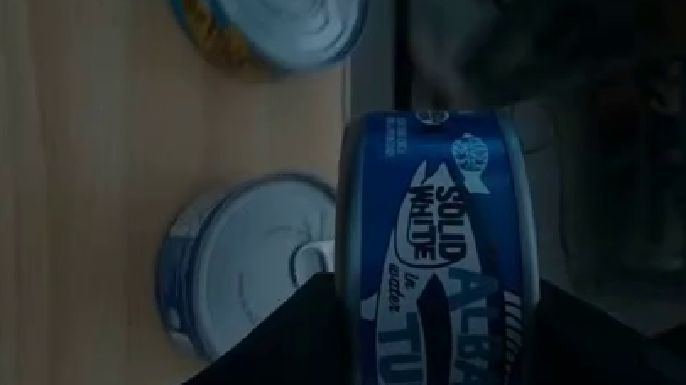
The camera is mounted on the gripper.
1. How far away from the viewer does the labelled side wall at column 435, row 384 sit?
roughly 86 mm
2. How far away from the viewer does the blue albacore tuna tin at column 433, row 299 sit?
roughly 86 mm
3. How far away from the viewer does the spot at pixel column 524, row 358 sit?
roughly 86 mm
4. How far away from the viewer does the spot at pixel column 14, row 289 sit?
roughly 185 mm
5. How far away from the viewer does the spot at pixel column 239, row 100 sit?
roughly 249 mm
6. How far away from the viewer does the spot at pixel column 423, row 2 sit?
roughly 1669 mm
